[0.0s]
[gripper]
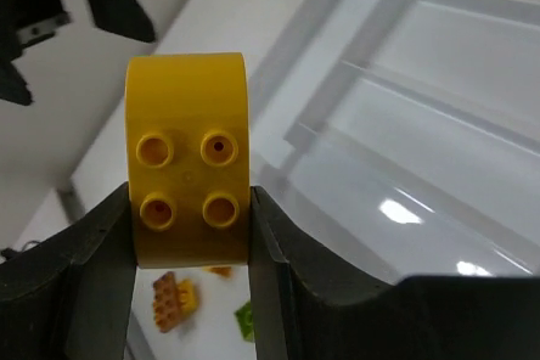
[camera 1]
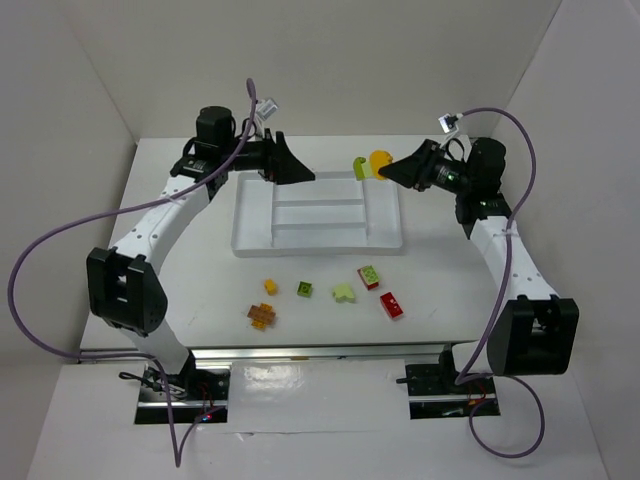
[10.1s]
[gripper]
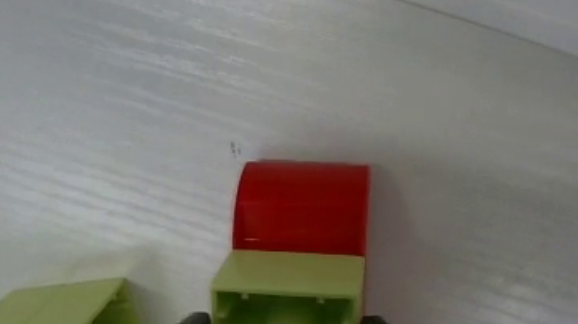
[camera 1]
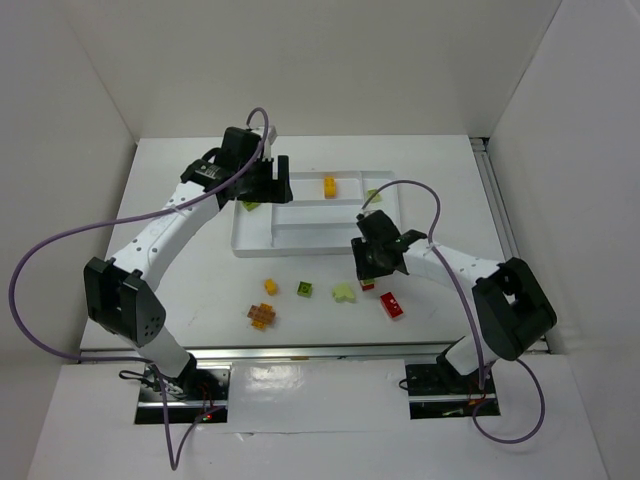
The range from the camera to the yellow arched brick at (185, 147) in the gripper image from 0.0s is 12.2 cm.
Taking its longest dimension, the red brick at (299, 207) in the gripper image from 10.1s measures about 3.1 cm.
